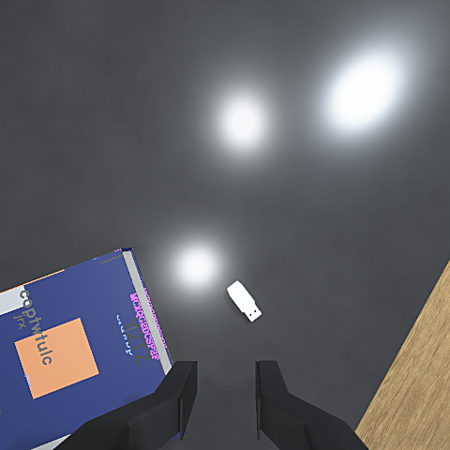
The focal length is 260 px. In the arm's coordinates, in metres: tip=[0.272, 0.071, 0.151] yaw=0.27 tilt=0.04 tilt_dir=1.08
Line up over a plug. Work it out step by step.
Plug: at (244, 300)
Where the gripper would land: (233, 306)
Error right in the image: about 0.010 m
Error up in the image: about 0.008 m
Image right, in the arm's axes = (cos(yaw), sin(yaw)) = (cos(0.27), sin(0.27)) = (0.964, 0.267)
Image up, in the arm's axes = (-sin(yaw), cos(yaw)) = (-0.267, 0.964)
Move = error right * image right + error up * image up = 0.010 * (0.964, 0.267) + 0.008 * (-0.267, 0.964) = (0.008, 0.010) m
Goal = tip + move = (0.272, 0.071) + (0.008, 0.010) = (0.280, 0.081) m
Distance to move = sqrt(0.008^2 + 0.010^2) = 0.013 m
Lined up before the move (within 0.02 m)? 0.013 < 0.02, so yes
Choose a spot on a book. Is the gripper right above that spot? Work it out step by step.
Book: at (52, 355)
Where the gripper would land: (233, 306)
Error right in the image: about -0.150 m
Error up in the image: about -0.033 m
Image right, in the arm's axes = (cos(yaw), sin(yaw)) = (cos(0.27), sin(0.27)) = (0.964, 0.267)
Image up, in the arm's axes = (-sin(yaw), cos(yaw)) = (-0.267, 0.964)
Move = error right * image right + error up * image up = -0.150 * (0.964, 0.267) + (-0.033) * (-0.267, 0.964) = (-0.136, -0.072) m
Goal = tip + move = (0.272, 0.071) + (-0.136, -0.072) = (0.136, -0.001) m
Distance to move = sqrt((-0.136)^2 + (-0.072)^2) = 0.154 m
Lined up (within 0.02 m)? 0.154 >= 0.02, so no
